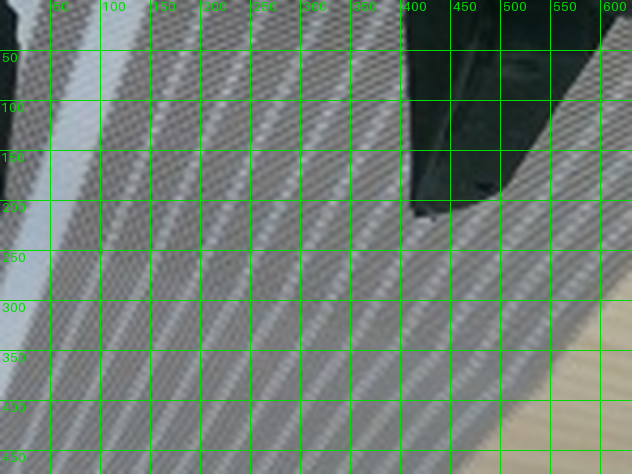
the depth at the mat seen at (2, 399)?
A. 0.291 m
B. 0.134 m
A
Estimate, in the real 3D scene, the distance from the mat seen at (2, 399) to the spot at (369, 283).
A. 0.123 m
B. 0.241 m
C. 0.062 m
A
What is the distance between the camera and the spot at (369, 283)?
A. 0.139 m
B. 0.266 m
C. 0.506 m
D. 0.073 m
B
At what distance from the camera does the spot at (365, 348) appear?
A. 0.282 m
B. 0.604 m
A
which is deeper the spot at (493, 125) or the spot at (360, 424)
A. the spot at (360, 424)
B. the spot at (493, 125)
A
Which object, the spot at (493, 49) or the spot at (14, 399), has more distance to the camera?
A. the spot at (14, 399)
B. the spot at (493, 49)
A
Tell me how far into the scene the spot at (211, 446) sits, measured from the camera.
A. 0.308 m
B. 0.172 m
A
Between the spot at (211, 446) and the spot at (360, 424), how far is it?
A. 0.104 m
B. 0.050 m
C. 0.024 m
B
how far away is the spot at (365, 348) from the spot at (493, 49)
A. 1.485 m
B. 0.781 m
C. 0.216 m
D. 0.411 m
C
